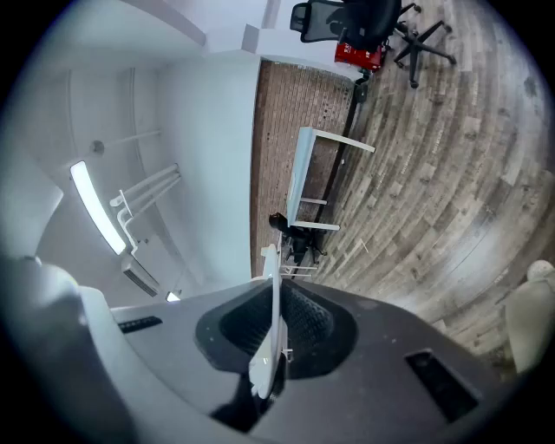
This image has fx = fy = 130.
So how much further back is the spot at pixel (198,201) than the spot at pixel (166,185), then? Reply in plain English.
Compared with the spot at pixel (166,185), the spot at pixel (198,201) is farther from the lens by 2.0 ft.
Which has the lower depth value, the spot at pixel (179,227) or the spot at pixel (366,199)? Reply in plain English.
In this photo, of the spot at pixel (179,227) and the spot at pixel (366,199), the one closer to the camera is the spot at pixel (366,199).
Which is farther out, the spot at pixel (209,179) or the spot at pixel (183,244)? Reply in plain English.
Seen from the camera, of the spot at pixel (209,179) and the spot at pixel (183,244) the further one is the spot at pixel (183,244).
